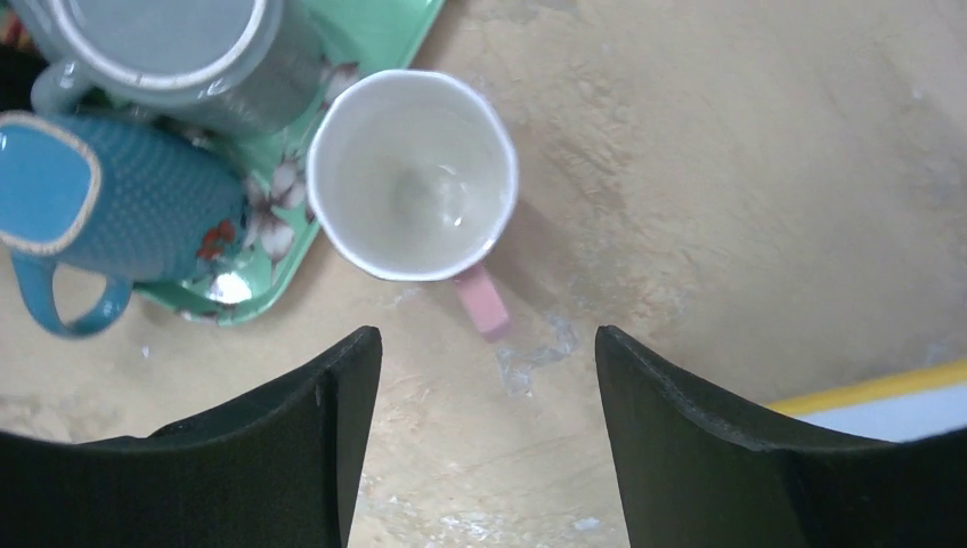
Q: How far is the green tray seen at (x=374, y=31) displaced sideways from the gripper fingers?
(A) right: 6.9 cm
(B) left: 6.9 cm
A: B
Q: With 2.8 cm more along my pointing direction, would I still be short of the blue handle seen at (x=34, y=268)?
(A) No
(B) Yes
A: B
Q: Tell me the sideways distance I'd have to cover to line up with the mug seen at (x=126, y=204).
(A) right: 15.2 cm
(B) left: 15.2 cm
A: B
Q: If the hand keeps moving straight where it points, how far until the fingertips are level with the green tray seen at (x=374, y=31)?
(A) 38.8 cm
(B) 68.4 cm
(C) 22.0 cm
A: C
Q: From the wrist camera, does the blue handle seen at (x=34, y=268) show up left or right of the gripper?
(A) right
(B) left
A: B
Q: Along the gripper's pointing direction, how far is the fingertip plane from the mug seen at (x=126, y=204)?
(A) 4.9 cm
(B) 2.2 cm
(C) 7.2 cm
(D) 3.3 cm
A: C
